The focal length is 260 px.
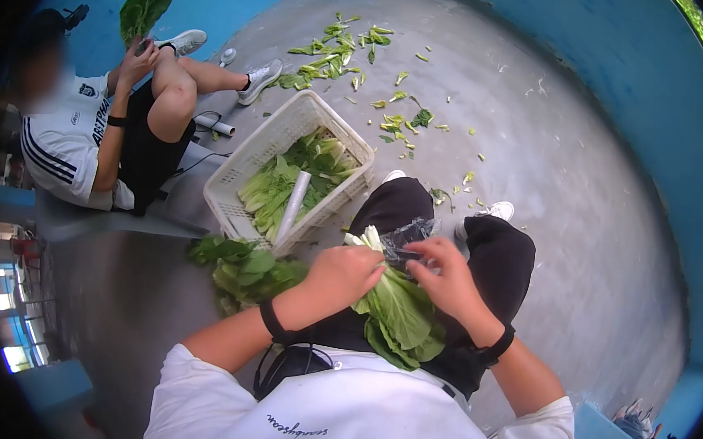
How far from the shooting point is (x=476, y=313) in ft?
1.023

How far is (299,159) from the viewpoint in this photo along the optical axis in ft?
3.332

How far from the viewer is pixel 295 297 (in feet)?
1.094

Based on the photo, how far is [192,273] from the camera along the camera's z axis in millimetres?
1050

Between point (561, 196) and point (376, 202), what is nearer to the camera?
point (376, 202)

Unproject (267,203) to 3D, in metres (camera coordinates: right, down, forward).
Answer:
(-0.328, -0.062, 0.951)

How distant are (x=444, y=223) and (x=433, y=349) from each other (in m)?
0.684

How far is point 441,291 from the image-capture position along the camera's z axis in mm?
340

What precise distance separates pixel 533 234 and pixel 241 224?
1243 mm

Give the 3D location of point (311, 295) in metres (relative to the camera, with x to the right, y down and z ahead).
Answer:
(-0.055, 0.102, 0.331)

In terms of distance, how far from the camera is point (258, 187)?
98.9 cm

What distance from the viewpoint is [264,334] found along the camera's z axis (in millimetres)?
314

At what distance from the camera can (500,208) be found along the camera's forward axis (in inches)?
35.50

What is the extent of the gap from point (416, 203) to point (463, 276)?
0.166 meters

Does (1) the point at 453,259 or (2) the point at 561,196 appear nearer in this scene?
(1) the point at 453,259

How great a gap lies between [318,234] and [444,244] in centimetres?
71.9

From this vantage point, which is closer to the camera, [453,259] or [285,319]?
[285,319]

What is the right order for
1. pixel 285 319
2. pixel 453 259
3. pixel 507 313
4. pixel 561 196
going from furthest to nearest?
pixel 561 196 > pixel 507 313 > pixel 453 259 > pixel 285 319

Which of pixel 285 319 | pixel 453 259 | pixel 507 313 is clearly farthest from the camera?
pixel 507 313

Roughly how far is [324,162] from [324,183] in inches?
3.20

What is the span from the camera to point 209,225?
113.7 centimetres

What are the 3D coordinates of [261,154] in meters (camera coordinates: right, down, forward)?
(-0.347, -0.244, 0.914)

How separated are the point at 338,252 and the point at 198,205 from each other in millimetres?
1149
